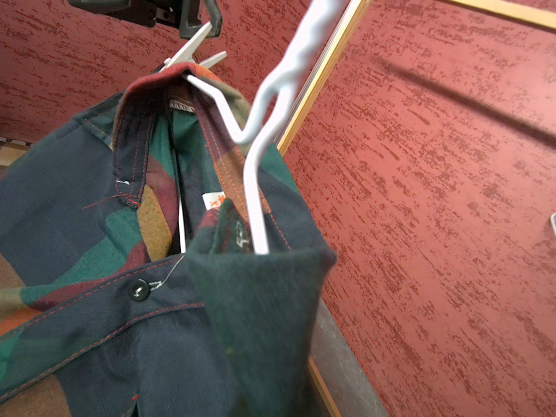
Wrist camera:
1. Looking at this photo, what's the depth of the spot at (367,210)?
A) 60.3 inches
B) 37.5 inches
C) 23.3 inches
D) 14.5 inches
C) 23.3 inches
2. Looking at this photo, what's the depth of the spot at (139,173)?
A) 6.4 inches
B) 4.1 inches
A) 6.4 inches
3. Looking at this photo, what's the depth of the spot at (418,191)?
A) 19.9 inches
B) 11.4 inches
A) 19.9 inches
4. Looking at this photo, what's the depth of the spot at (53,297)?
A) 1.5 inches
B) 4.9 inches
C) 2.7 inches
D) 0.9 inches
B) 4.9 inches
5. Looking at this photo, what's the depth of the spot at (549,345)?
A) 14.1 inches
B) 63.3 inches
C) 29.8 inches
A) 14.1 inches
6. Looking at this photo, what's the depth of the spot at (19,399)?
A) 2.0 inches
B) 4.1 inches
B) 4.1 inches
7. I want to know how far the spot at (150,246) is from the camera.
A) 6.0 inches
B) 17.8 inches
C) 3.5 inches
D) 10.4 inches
A) 6.0 inches
